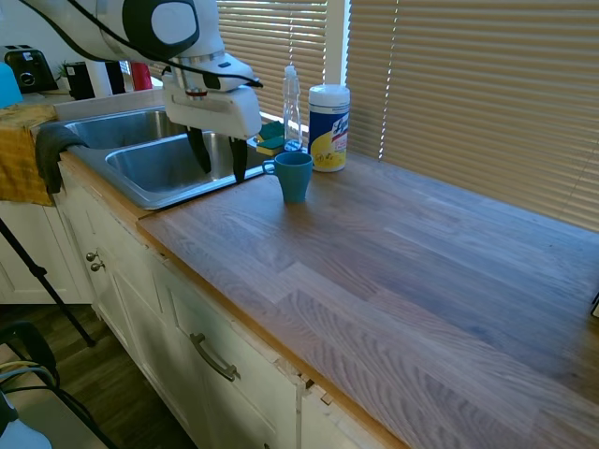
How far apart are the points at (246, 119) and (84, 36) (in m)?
0.23
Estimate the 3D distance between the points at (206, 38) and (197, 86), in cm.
6.6
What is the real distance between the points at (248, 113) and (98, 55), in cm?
21.2
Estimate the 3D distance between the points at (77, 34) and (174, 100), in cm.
17.8
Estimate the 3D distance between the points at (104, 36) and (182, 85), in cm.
12.4
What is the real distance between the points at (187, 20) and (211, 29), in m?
0.06
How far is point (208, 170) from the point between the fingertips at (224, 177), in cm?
4.1
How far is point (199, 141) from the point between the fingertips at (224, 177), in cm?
7.7
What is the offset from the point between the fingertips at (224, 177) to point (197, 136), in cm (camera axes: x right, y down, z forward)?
-4.2, -7.1, -2.8
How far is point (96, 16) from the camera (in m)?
0.45
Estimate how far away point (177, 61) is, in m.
0.54
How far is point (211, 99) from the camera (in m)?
0.57
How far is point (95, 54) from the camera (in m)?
0.50
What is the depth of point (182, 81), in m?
0.55
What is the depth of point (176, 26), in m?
0.46
